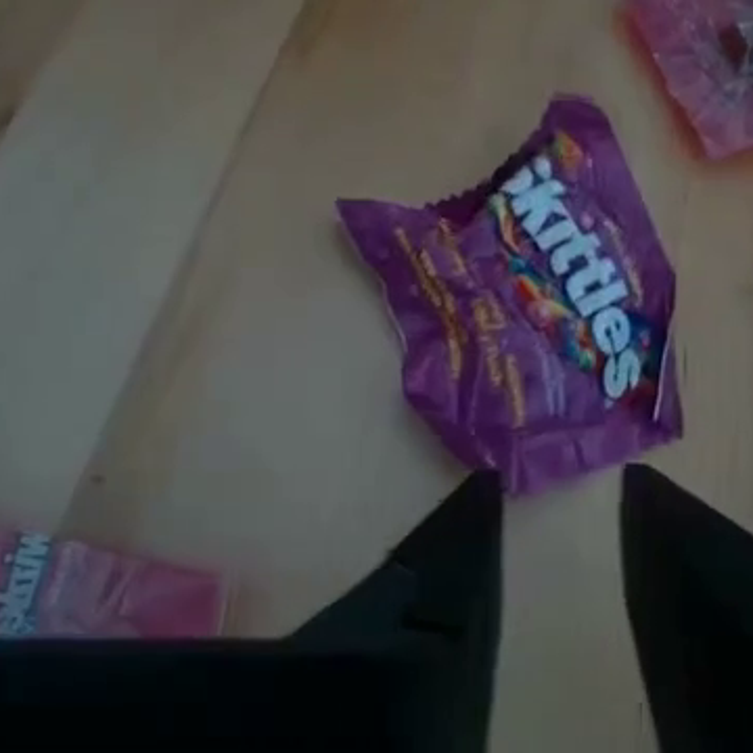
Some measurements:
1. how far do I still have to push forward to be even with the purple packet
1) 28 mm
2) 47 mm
2)
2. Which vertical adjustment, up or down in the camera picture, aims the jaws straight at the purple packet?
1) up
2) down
1)
